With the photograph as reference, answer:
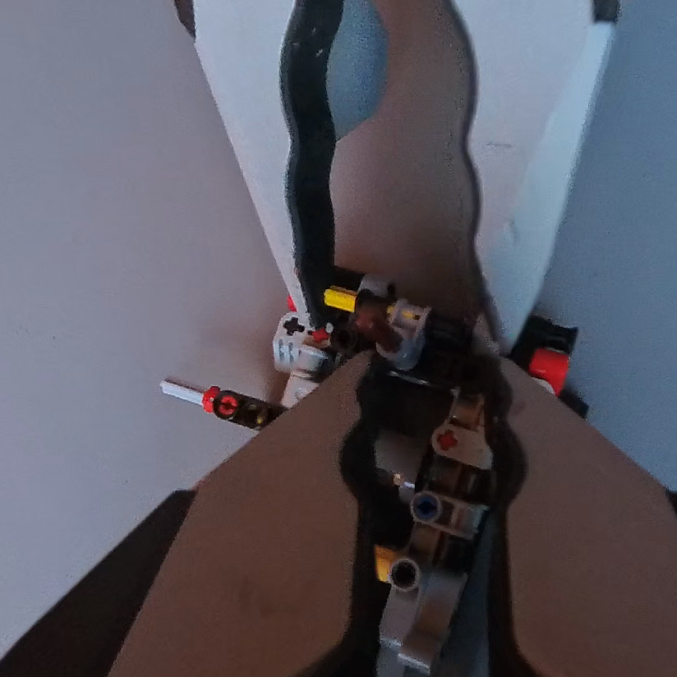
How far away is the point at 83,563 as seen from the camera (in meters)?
0.204

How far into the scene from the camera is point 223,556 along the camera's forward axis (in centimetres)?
8.4

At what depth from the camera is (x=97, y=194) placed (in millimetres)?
238

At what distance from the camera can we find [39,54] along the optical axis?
0.859 feet

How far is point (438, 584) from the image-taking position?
14.5 cm

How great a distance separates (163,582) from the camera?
0.265 feet

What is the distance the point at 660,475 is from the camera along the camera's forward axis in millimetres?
155

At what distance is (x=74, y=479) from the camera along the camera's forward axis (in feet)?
0.698
